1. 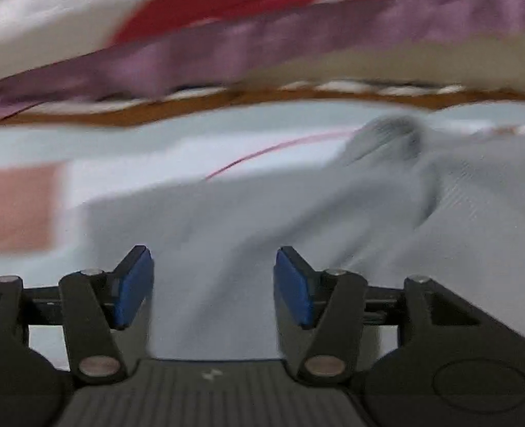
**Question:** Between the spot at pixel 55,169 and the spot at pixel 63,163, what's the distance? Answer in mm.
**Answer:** 7

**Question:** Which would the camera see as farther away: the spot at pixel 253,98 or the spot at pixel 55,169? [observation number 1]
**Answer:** spot at pixel 253,98

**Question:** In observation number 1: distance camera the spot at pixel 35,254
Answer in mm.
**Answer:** 184

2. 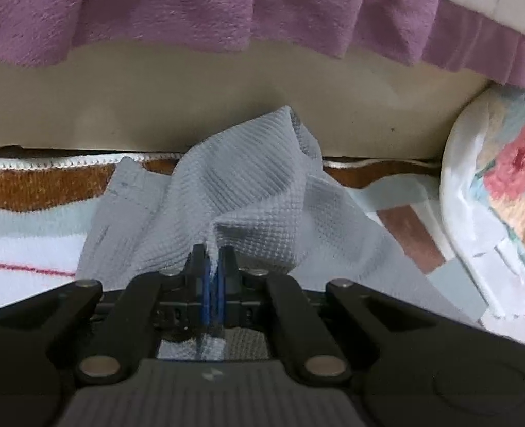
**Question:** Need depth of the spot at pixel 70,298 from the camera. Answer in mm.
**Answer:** 83

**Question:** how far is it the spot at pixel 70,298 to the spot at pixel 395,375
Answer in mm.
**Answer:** 73

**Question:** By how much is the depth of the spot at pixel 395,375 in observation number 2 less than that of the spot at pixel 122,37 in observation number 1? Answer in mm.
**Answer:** 153

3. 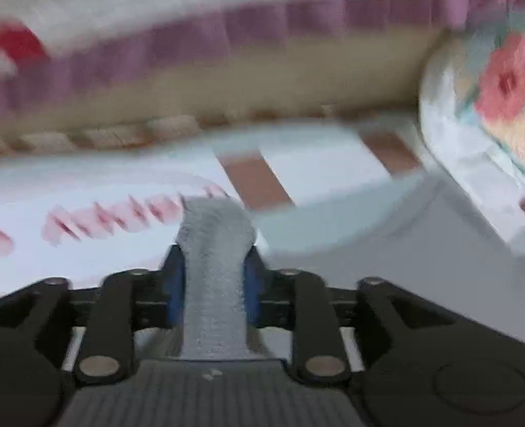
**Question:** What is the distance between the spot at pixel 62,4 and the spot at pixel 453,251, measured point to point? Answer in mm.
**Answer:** 404

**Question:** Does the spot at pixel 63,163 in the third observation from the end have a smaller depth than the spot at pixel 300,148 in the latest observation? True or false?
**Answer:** true

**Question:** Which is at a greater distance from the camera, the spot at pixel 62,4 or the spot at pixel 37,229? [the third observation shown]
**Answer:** spot at pixel 37,229

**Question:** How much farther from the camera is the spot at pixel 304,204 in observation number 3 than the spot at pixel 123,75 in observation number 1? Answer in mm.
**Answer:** 104

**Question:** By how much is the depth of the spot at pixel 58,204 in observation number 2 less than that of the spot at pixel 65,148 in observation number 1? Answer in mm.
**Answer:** 78

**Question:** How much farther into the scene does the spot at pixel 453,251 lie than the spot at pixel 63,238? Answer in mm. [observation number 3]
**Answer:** 106

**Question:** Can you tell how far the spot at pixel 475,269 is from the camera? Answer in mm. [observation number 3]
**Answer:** 349

